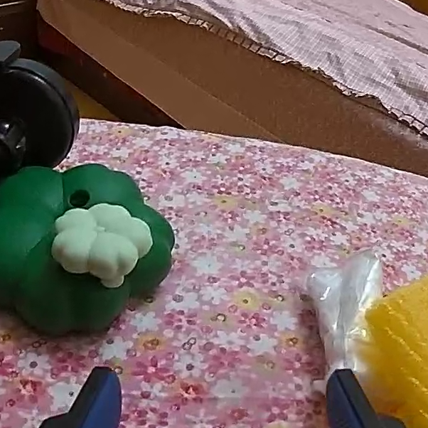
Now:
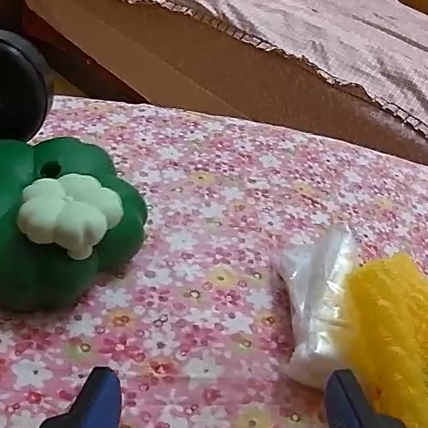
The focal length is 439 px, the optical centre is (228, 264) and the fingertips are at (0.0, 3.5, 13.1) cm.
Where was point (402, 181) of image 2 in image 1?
[418, 199]
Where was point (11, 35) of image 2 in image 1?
[36, 64]
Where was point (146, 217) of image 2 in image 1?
[173, 242]
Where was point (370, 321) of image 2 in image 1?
[388, 342]
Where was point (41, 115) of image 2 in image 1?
[68, 142]
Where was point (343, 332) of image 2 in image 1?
[371, 351]
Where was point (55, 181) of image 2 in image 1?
[86, 212]
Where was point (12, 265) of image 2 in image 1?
[46, 292]
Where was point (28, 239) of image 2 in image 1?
[62, 269]
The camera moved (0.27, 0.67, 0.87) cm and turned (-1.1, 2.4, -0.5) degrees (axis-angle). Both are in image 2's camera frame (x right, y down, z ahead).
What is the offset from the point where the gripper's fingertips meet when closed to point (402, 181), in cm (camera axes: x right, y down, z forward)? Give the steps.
Match in image 1: (418, 199)
Lens distortion: large, but it has little effect on this depth
Without the rotation = (418, 199) rotated by (1.1, -2.4, 0.5) degrees = (398, 193)
Disparity in y = 193 - 181 = 12 px
Pixels from centre = 193 - 264 = -71 px
Depth = (focal length * move down - pixels from centre * move ahead) / disparity = (439 * 0.67 - (-71) * 0.87) / 12 = (294.13 - (-61.77)) / 12 = 355.9 / 12 = 29.7 cm
Right of the camera ≈ 12.6 cm
Down from the camera ≈ -6.0 cm
Offset = (right, down, depth) - fingertips = (12.6, -6.0, 29.7) - (0.0, 3.5, 13.1) = (12.6, -9.5, 16.6) cm
Between the fingers? no
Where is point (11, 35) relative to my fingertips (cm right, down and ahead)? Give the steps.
Match in image 1: (36, 64)
Lens distortion: too large to triangulate
Depth by eye ≈ 16.9 cm
Right of the camera ≈ -10.4 cm
Down from the camera ≈ -10.9 cm
Offset = (right, down, depth) - fingertips = (-10.4, -10.9, 16.9) - (0.0, 3.5, 13.1) = (-10.4, -14.4, 3.8) cm
Between the fingers? no
